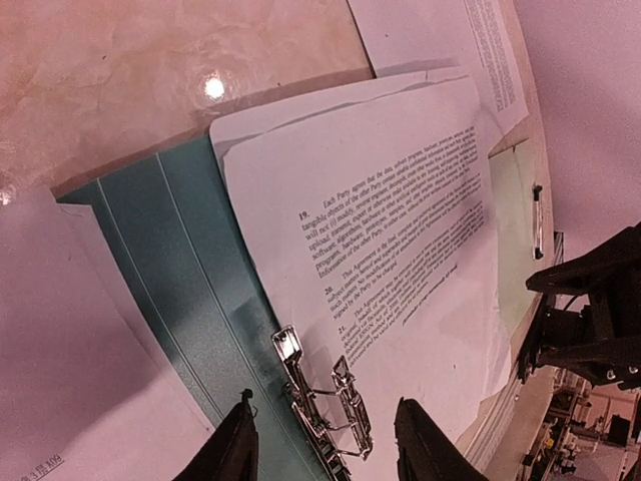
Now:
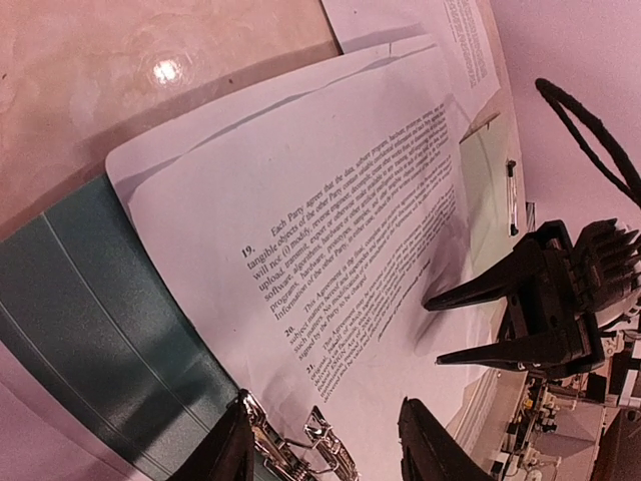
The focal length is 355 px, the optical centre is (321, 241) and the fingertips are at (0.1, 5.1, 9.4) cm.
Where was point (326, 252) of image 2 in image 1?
[364, 232]
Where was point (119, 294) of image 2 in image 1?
[201, 227]
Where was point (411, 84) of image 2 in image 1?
[445, 107]
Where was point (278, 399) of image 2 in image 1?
[311, 349]
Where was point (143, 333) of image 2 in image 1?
[213, 261]
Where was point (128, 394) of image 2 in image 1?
[192, 311]
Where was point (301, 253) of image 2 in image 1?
[345, 227]
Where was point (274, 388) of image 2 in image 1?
[310, 337]
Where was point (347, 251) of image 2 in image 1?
[381, 235]
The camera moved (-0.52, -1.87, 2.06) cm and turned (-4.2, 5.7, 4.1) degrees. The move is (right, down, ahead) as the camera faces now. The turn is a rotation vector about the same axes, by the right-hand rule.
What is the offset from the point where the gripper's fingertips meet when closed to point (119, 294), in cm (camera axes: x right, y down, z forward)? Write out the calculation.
Same point in image 1: (201, 227)
Lens distortion: too large to triangulate
Depth: about 7.9 cm
Right of the camera: about -5.1 cm
Down from the camera: about 1.3 cm
Offset = (right, down, depth) - fingertips = (-5.1, 1.3, 7.9) - (0.1, 5.1, 9.4) = (-5.2, -3.8, -1.5) cm
Would closing now pinch that exact spot? no
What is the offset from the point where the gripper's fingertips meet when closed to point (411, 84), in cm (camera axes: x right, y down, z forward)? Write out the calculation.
Same point in image 1: (445, 107)
Lens distortion: too large to triangulate
Depth: about 18.5 cm
Right of the camera: about 5.1 cm
Down from the camera: about -8.9 cm
Offset = (right, down, depth) - fingertips = (5.1, -8.9, 18.5) - (0.1, 5.1, 9.4) = (5.0, -14.0, 9.1) cm
Would closing now pinch that exact spot? no
